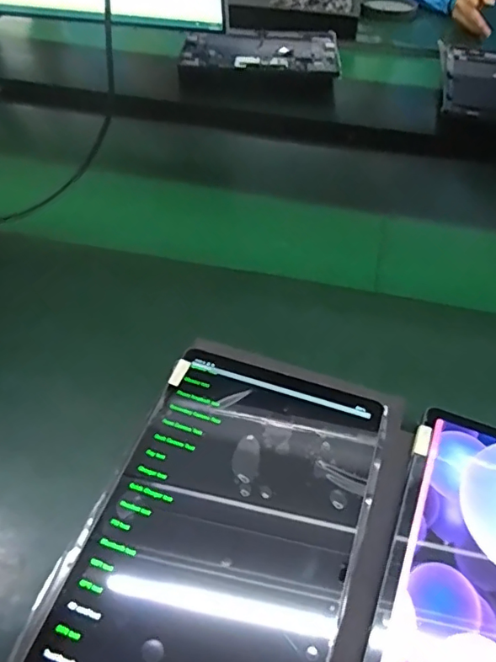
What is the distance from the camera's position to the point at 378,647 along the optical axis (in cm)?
29.3

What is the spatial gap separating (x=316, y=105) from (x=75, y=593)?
30.75 inches

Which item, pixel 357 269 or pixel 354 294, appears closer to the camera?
pixel 354 294

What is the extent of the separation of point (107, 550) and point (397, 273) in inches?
15.17

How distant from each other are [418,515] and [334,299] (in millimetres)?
207

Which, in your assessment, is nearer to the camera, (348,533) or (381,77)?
(348,533)

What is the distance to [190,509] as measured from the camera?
1.118 ft

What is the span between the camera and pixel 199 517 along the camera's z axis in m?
0.338

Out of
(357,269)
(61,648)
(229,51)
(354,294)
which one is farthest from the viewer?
(229,51)

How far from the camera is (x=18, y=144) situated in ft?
2.685

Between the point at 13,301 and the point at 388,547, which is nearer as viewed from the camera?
the point at 388,547

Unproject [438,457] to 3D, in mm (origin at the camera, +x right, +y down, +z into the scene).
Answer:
(136, 91, 361)

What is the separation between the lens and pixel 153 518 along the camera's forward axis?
1.105 ft

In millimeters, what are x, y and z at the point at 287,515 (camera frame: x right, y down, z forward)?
(27, 123, 340)

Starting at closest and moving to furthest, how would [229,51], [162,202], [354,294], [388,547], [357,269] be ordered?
[388,547] → [354,294] → [357,269] → [162,202] → [229,51]

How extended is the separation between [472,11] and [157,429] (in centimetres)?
95.1

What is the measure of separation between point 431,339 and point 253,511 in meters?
0.224

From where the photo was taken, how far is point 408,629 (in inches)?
11.72

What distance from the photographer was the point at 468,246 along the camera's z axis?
0.553 meters

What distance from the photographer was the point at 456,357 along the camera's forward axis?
449mm

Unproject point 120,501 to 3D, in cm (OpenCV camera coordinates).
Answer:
(-8.5, 11.4, 34.2)

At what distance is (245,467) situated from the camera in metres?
0.357

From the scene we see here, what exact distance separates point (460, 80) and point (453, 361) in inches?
22.33
